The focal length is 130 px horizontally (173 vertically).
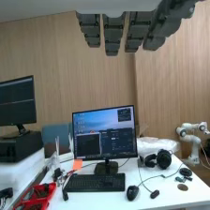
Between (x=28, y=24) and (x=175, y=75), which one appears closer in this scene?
(x=175, y=75)

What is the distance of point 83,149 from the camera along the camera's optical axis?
1114 mm

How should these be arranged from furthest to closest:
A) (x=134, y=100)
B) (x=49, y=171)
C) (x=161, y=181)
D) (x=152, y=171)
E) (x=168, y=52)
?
(x=134, y=100), (x=168, y=52), (x=49, y=171), (x=152, y=171), (x=161, y=181)

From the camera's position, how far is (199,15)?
8.339ft

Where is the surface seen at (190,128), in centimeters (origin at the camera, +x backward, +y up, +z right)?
(-240.8, -34.6, 159.4)

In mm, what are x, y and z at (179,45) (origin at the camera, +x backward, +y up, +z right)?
(-2536, 888, 1455)

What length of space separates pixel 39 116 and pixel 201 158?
356.0cm

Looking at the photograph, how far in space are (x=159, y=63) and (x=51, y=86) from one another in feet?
7.72

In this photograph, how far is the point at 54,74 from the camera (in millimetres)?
2897

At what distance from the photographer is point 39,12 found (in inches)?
101.50

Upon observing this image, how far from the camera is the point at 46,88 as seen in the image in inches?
114.83

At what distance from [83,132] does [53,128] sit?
1.71m

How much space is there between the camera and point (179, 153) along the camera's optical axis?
2642 millimetres

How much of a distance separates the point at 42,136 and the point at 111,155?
2034 millimetres

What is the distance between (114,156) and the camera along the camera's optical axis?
1.07 metres

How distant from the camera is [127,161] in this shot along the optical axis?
117.5 centimetres
